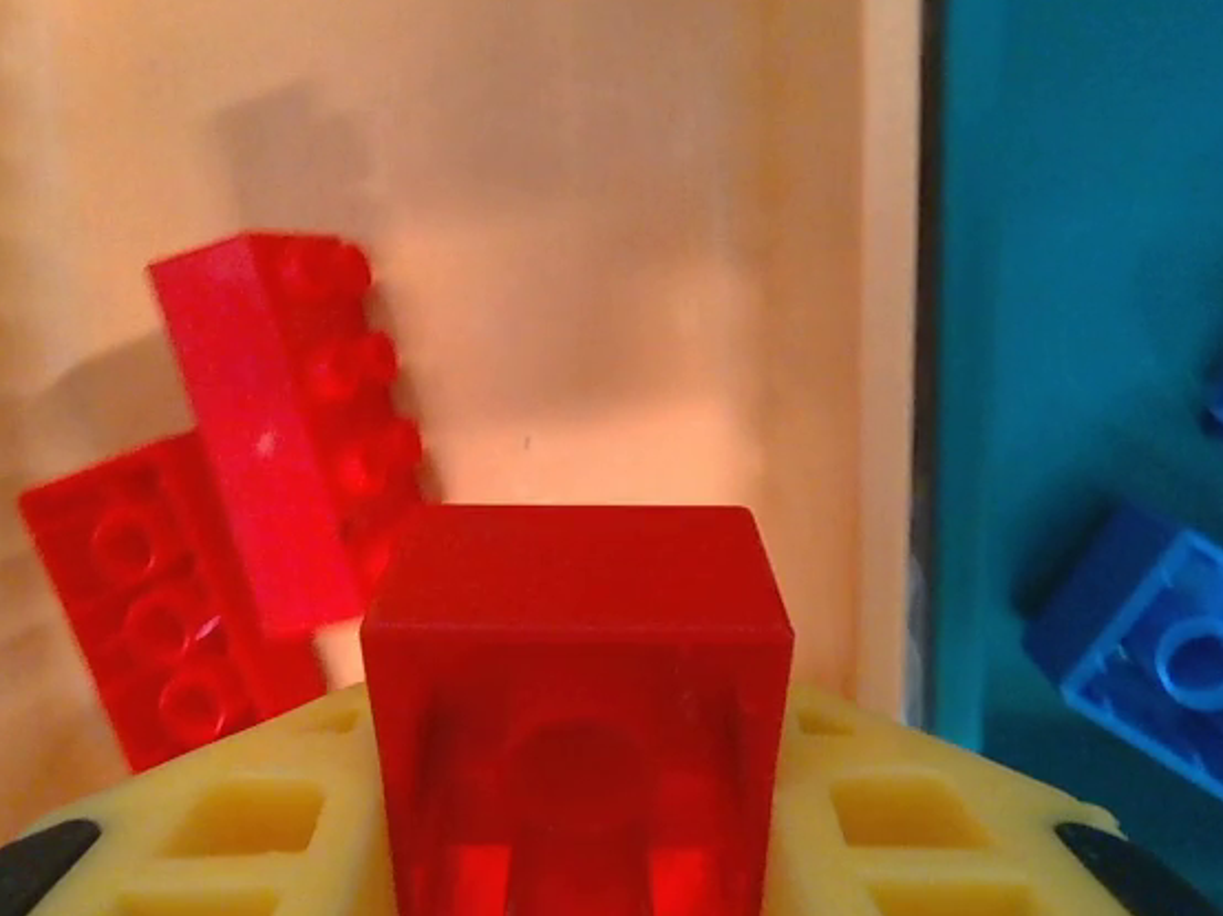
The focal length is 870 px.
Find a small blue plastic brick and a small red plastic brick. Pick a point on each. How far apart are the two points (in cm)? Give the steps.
Small blue plastic brick: at (1155, 643), depth ~ 13.2 cm
Small red plastic brick: at (577, 665), depth ~ 6.0 cm
Difference across the image ~ 9.1 cm
Depth difference = 13.2 - 6.0 = 7.2 cm
Total distance = sqrt(difference across the image**2 + depth difference**2) = sqrt(9.1**2 + 7.2**2) = 11.6 cm
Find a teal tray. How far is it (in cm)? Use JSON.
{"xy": [1111, 193], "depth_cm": 14.1}
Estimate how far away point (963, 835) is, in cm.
6.1
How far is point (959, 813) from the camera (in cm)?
6.3
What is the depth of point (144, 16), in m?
0.16
